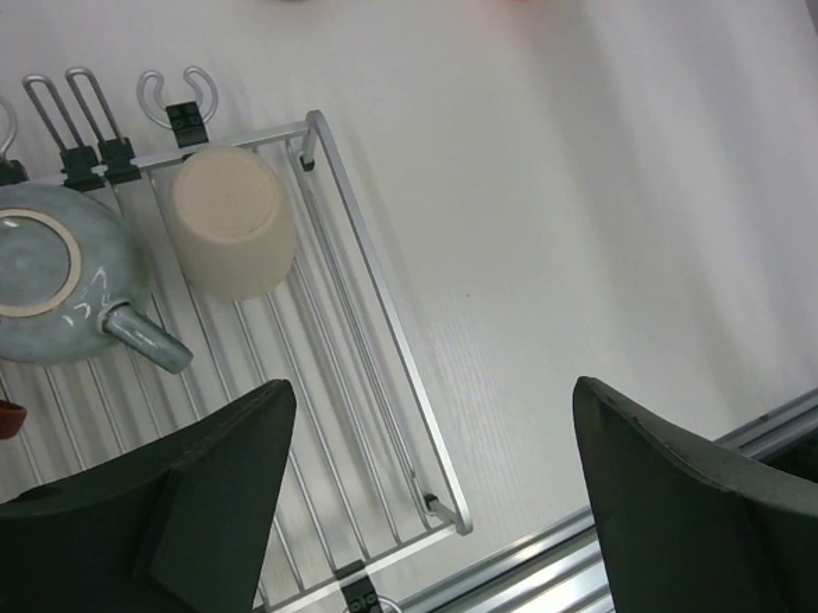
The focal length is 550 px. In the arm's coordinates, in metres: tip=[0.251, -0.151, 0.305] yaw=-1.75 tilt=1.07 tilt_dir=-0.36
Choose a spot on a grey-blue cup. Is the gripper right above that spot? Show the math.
Grey-blue cup: at (63, 273)
Going straight down, the gripper lands at: (318, 409)
Error right in the picture ≈ -0.140 m
Error up in the picture ≈ 0.063 m
Picture right, in the arm's axes = (cos(yaw), sin(yaw)) = (cos(-1.75), sin(-1.75)) = (-0.178, -0.984)
Picture up, in the arm's axes = (-sin(yaw), cos(yaw)) = (0.984, -0.178)
Move = error right * picture right + error up * picture up = -0.140 * (-0.178, -0.984) + 0.063 * (0.984, -0.178) = (0.087, 0.127) m
Goal = tip + move = (0.251, -0.151) + (0.087, 0.127) = (0.338, -0.024) m
Length of the move = sqrt(0.087^2 + 0.127^2) = 0.154 m
Lined up (within 0.02 m)? 0.154 >= 0.02, so no
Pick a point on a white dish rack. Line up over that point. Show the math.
White dish rack: at (372, 495)
Going straight down, the gripper lands at: (318, 409)
Error right in the picture ≈ 0.044 m
Error up in the picture ≈ -0.066 m
Picture right, in the arm's axes = (cos(yaw), sin(yaw)) = (cos(-1.75), sin(-1.75)) = (-0.178, -0.984)
Picture up, in the arm's axes = (-sin(yaw), cos(yaw)) = (0.984, -0.178)
Move = error right * picture right + error up * picture up = 0.044 * (-0.178, -0.984) + (-0.066) * (0.984, -0.178) = (-0.073, -0.032) m
Goal = tip + move = (0.251, -0.151) + (-0.073, -0.032) = (0.178, -0.183) m
Length of the move = sqrt((-0.073)^2 + (-0.032)^2) = 0.080 m
Already lined up (within 0.02 m)? 0.080 >= 0.02, so no
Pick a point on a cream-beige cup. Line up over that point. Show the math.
Cream-beige cup: at (233, 231)
Going straight down, the gripper lands at: (318, 409)
Error right in the picture ≈ -0.061 m
Error up in the picture ≈ 0.084 m
Picture right, in the arm's axes = (cos(yaw), sin(yaw)) = (cos(-1.75), sin(-1.75)) = (-0.178, -0.984)
Picture up, in the arm's axes = (-sin(yaw), cos(yaw)) = (0.984, -0.178)
Move = error right * picture right + error up * picture up = -0.061 * (-0.178, -0.984) + 0.084 * (0.984, -0.178) = (0.094, 0.045) m
Goal = tip + move = (0.251, -0.151) + (0.094, 0.045) = (0.345, -0.106) m
Length of the move = sqrt(0.094^2 + 0.045^2) = 0.104 m
Already lined up (within 0.02 m)? 0.104 >= 0.02, so no
